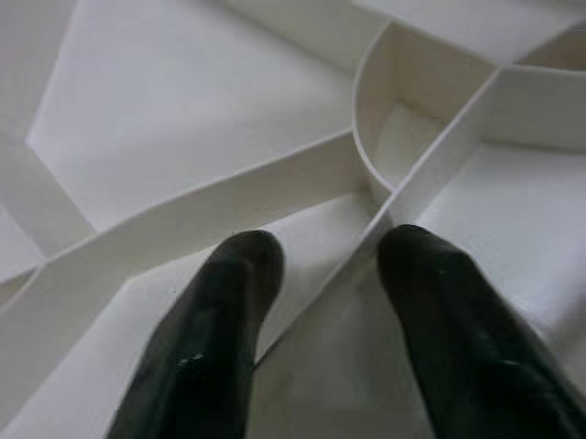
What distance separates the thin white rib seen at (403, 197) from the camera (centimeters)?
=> 11.3
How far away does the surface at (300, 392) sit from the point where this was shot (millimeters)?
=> 101
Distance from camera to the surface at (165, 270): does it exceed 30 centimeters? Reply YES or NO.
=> NO.
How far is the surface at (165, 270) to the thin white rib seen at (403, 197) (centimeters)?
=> 9.0
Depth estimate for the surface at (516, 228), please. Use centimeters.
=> 10.2
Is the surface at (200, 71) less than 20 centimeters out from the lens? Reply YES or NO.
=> YES.
